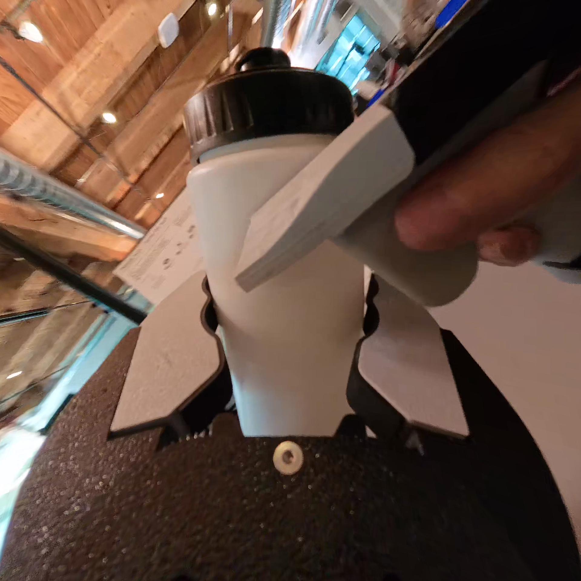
Operator: Need depth of the bottle near (283, 283) from the camera.
Robot: 0.3 ft
Operator: Tell me the distance between the camera and the point at (102, 185).
(A) 17.8 ft (B) 12.0 ft (C) 5.5 ft (D) 8.1 ft
Robot: (B) 12.0 ft
Operator: Checking: how far is the bottle near (283, 283) from the point at (44, 43)?
(A) 12.3 ft (B) 24.8 ft (C) 49.7 ft (D) 6.1 ft
Robot: (A) 12.3 ft
Operator: Depth of the point at (433, 282) from the viewer?
(A) 0.4 ft (B) 1.5 ft (C) 0.8 ft (D) 0.2 ft
Robot: (D) 0.2 ft
Operator: I'd like the distance from the camera to the point at (425, 25).
(A) 2.8 ft (B) 8.4 ft (C) 4.8 ft
Robot: (B) 8.4 ft
